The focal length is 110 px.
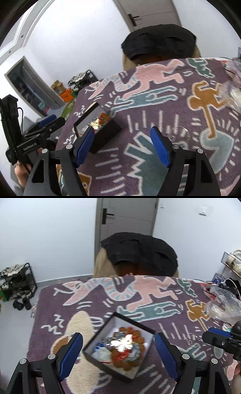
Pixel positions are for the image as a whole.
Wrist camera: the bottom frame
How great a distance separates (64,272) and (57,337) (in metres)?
1.56

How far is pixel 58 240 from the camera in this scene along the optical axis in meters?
1.19

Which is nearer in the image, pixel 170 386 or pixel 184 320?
pixel 170 386

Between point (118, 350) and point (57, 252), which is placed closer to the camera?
point (118, 350)

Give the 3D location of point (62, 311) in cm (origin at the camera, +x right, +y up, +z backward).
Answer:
(-17.1, -4.4, -29.6)

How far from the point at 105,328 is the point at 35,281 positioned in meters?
1.83

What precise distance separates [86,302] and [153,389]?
305 mm

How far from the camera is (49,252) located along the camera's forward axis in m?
1.24

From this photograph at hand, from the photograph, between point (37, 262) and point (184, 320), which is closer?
point (184, 320)

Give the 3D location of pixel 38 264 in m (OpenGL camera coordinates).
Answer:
(-1.212, 0.492, -1.276)

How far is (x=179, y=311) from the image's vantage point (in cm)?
35.5

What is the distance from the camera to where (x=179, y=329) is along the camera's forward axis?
11.57 inches

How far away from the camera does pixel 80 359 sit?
20.0 cm

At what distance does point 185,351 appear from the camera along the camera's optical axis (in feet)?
0.77

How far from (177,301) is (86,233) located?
1.42m

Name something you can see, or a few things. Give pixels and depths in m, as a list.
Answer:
- patterned blanket [99, 391]: 0.153 m

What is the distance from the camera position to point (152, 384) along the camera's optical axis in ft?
0.56

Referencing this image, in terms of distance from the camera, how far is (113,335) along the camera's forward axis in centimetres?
23.7
